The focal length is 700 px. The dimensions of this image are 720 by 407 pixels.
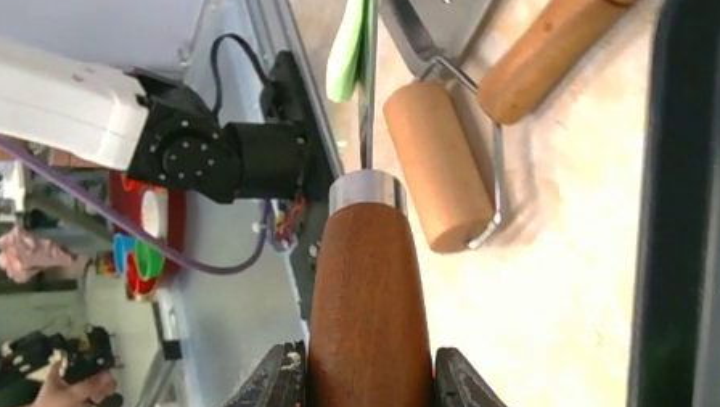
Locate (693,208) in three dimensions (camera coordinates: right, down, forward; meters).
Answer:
(0.132, 0.002, 0.269)

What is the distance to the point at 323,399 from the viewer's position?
123 millimetres

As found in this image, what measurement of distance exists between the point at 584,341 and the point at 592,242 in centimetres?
4.9

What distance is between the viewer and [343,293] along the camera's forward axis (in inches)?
5.55

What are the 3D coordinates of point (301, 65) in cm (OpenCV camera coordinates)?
(-4.9, -11.7, 61.0)

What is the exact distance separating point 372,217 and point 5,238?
3511 millimetres

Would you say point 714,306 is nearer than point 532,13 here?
Yes

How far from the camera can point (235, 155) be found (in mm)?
541

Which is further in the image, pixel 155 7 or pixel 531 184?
pixel 155 7

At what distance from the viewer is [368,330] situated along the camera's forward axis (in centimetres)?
13.2

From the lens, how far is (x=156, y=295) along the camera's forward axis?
1049 millimetres

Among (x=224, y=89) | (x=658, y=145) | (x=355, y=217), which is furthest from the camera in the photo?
(x=224, y=89)

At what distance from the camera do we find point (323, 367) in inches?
5.06

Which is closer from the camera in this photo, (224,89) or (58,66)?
(58,66)

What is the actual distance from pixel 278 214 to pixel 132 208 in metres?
0.436

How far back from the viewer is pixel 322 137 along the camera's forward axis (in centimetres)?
57.5

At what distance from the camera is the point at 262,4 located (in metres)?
0.676

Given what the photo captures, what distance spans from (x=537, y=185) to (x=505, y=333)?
8.5cm

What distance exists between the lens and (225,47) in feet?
2.508

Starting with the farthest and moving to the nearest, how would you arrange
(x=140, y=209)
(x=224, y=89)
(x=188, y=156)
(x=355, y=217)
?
(x=140, y=209)
(x=224, y=89)
(x=188, y=156)
(x=355, y=217)

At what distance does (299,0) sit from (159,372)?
59.9cm

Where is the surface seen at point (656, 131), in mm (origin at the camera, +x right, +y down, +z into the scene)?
(114, -28, 265)
